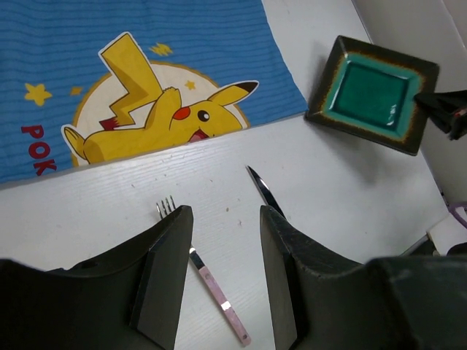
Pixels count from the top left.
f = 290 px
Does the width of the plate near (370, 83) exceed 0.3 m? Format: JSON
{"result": false}

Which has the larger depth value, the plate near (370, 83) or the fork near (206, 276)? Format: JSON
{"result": "plate"}

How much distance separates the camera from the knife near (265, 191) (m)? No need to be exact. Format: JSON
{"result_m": 0.44}

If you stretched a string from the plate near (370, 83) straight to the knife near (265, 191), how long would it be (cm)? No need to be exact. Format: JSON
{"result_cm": 30}

